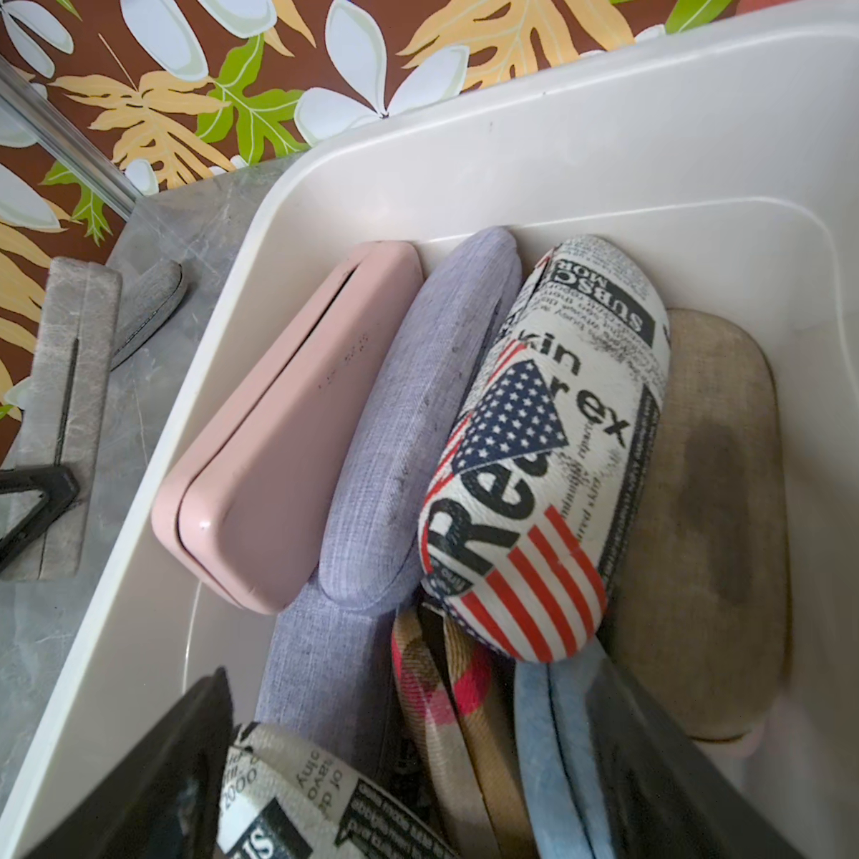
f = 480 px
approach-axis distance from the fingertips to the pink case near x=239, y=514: 6.6 centimeters.
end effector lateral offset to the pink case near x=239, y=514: Left: 5.2 centimeters.
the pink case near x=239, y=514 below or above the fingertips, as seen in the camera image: Above.
